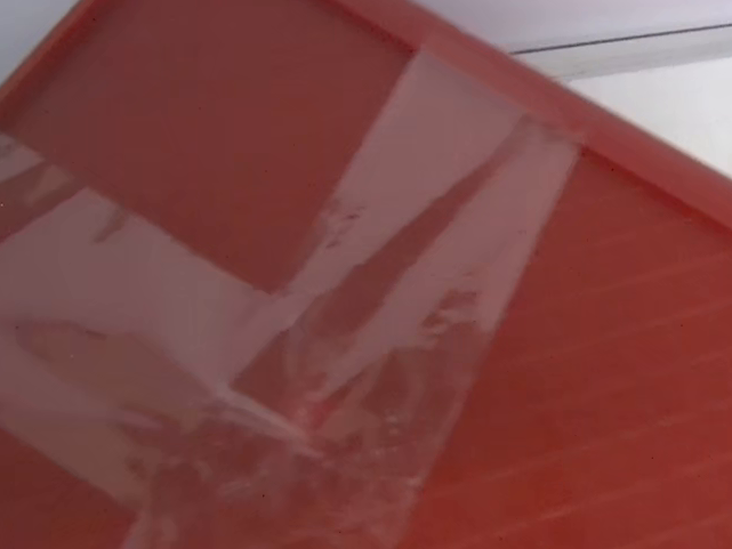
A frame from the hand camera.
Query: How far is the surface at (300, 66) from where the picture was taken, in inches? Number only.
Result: 7.3
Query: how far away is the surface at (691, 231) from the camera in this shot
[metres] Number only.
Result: 0.161
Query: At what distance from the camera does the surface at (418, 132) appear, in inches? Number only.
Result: 6.9
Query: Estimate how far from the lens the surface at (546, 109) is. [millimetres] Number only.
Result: 173
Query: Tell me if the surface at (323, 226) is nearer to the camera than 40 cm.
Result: yes
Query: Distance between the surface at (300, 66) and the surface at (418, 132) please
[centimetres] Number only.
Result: 3.2
